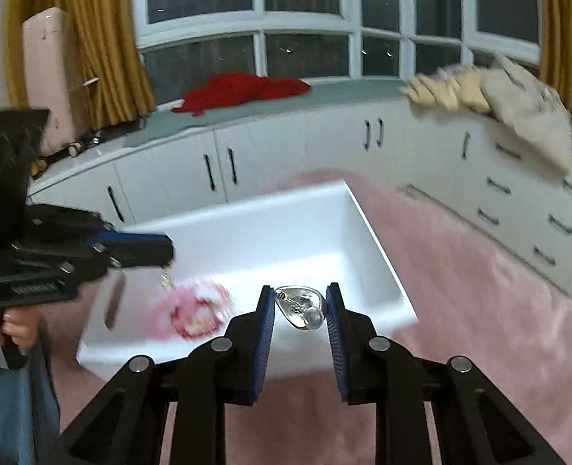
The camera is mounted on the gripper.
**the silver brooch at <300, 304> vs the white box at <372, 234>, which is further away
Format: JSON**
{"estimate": "white box"}

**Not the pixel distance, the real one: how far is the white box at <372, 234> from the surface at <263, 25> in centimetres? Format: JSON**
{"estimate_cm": 149.9}

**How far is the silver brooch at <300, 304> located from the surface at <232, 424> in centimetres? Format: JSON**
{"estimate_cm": 18.1}

